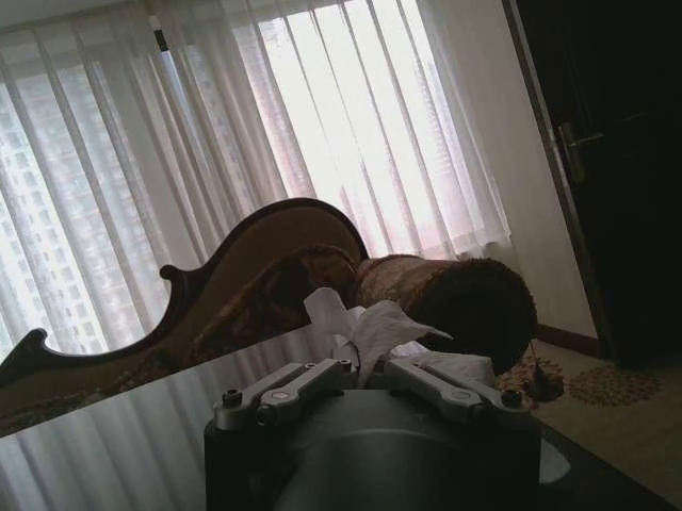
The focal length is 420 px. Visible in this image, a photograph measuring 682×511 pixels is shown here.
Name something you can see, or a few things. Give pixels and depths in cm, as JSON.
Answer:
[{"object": "sofa", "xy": [266, 276], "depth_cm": 149.2}]

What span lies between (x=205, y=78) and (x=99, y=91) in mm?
538

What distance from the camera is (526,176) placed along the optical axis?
181.1cm

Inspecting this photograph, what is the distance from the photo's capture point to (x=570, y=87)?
151.4cm

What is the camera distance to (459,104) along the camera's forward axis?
2.556 metres

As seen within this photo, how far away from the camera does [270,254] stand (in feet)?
5.407

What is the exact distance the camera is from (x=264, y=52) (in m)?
2.319

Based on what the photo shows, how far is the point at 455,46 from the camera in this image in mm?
2001

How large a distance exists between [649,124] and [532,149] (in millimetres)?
395

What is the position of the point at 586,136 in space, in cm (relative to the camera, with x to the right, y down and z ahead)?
(93.0, -45.4, 153.0)

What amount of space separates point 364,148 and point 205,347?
1522 mm

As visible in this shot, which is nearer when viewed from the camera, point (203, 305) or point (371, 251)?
point (203, 305)

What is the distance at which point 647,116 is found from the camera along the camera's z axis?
1.502 m

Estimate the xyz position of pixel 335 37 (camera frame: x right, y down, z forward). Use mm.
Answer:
(-9, -1287, 2400)

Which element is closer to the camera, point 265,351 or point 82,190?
point 265,351

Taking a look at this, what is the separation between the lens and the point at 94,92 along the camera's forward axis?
212.1cm

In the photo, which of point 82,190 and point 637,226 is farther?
point 82,190

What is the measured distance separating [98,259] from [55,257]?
0.201 m
